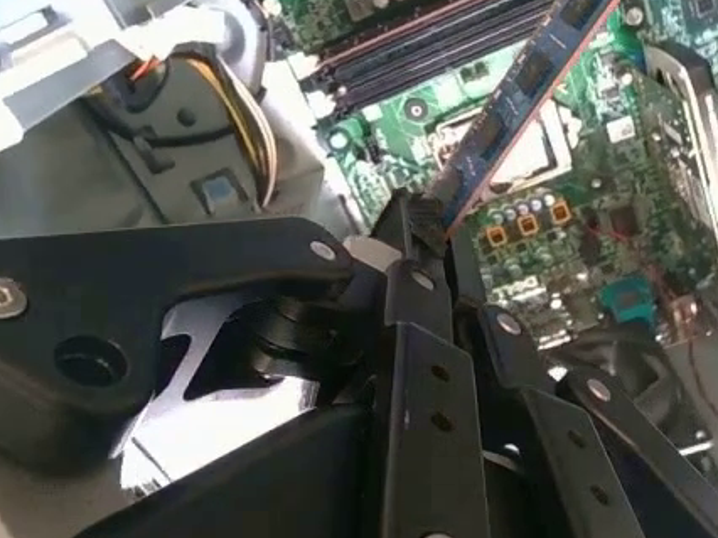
1. How far does the camera sit from the thin dark-green memory stick near (540,66)? Roughly is fine.
14 centimetres
2. Estimate the real-world distance between the thin dark-green memory stick near (540,66) and the spot at (110,193). Roughly is fine.
26 centimetres
3. Need the farther of the spot at (130,108) and the spot at (405,277) from the camera.
the spot at (130,108)
